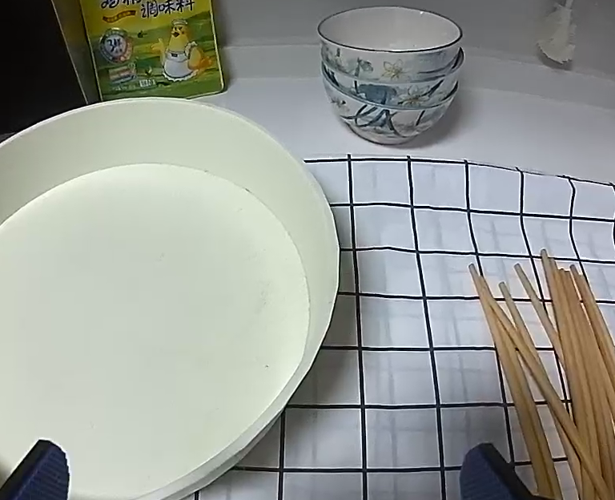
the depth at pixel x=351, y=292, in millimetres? 332 mm
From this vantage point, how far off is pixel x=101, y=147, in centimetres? 35.7 cm
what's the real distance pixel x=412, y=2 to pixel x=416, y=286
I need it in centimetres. 29.4 cm
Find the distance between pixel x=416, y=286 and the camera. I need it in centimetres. 33.9 cm
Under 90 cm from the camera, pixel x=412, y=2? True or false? true
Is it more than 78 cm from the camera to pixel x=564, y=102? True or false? false
